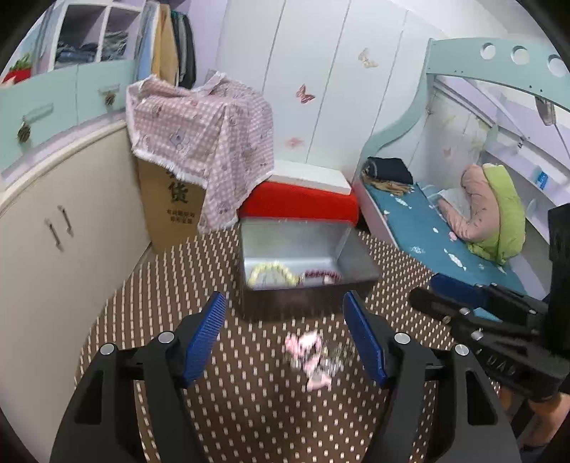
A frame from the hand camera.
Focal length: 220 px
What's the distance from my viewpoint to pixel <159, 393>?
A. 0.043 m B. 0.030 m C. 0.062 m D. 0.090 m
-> A. 0.043 m
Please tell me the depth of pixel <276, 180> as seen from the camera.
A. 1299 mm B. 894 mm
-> A. 1299 mm
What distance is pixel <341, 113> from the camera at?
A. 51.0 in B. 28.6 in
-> A. 51.0 in
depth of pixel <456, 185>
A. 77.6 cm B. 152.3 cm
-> B. 152.3 cm
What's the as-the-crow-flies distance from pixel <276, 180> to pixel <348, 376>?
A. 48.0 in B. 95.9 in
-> A. 48.0 in
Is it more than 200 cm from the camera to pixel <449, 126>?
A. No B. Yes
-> A. No
